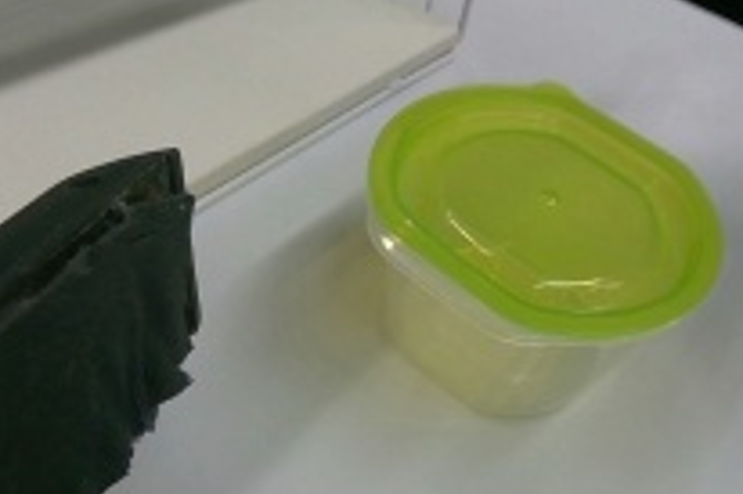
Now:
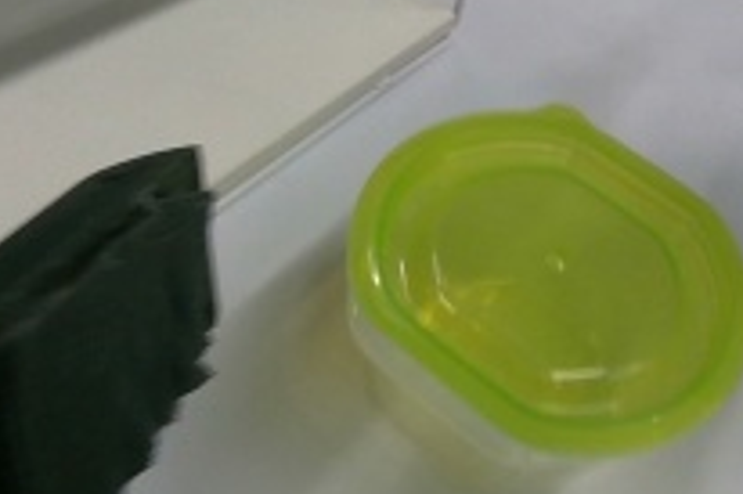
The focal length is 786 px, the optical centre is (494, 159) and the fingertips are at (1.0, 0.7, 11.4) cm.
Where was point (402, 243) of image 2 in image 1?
[413, 180]
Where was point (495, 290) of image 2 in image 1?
[495, 219]
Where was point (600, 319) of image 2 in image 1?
[585, 243]
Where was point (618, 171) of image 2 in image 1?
[601, 135]
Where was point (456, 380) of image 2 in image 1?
[460, 276]
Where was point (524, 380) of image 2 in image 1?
[519, 283]
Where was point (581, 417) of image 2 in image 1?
[569, 310]
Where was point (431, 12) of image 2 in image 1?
[436, 28]
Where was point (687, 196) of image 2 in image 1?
[662, 156]
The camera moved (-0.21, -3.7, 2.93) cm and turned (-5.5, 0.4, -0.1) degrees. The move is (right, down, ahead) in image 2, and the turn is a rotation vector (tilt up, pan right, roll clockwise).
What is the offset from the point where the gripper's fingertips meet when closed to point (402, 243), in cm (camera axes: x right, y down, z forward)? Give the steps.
In image 1: (413, 180)
Lens distortion: small
Corrected for the turn = (413, 180) rotated by (5.5, -0.4, 0.1) degrees = (407, 104)
Parallax in y = 104 − 243 = -139 px
Pixels from centre = 104 − 159 = -55 px
Depth = (focal length × move down − pixels from centre × move ahead) ÷ parallax = (786 × (-3.7) − (-55) × 2.93) ÷ (-139) = (-2908.2 − (-161.15)) ÷ (-139) = -2747.05 ÷ (-139) = 19.8 cm
Right of the camera = (x − centre x) × depth ÷ focal length = (402 − 494) × 19.8 ÷ 786 = -2.3 cm
Down from the camera = (y − centre y) × depth ÷ focal length = (243 − 159) × 19.8 ÷ 786 = 2.1 cm
From the fingertips = (right, down, depth) − fingertips = (-2.3, 2.1, 19.8) − (1.0, 0.7, 11.4) = (-3.3, 1.4, 8.4) cm
Between the fingers? no
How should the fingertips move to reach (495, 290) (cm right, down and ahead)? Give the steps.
In image 1: (495, 219)
Lens distortion: small
Corrected for the turn = (495, 219) rotated by (5.5, -0.4, 0.1) degrees = (489, 143)
Parallax in y = 143 − 290 = -147 px
Pixels from centre = 143 − 159 = -16 px
Depth = (focal length × move down − pixels from centre × move ahead) ÷ parallax = (786 × (-3.7) − (-16) × 2.93) ÷ (-147) = (-2908.2 − (-46.88)) ÷ (-147) = -2861.32 ÷ (-147) = 19.5 cm
Right of the camera = (x − centre x) × depth ÷ focal length = (495 − 494) × 19.5 ÷ 786 = 0.0 cm
Down from the camera = (y − centre y) × depth ÷ focal length = (290 − 159) × 19.5 ÷ 786 = 3.2 cm
From the fingertips = (right, down, depth) − fingertips = (0.0, 3.2, 19.5) − (1.0, 0.7, 11.4) = (-1.0, 2.5, 8.1) cm
Between the fingers? no
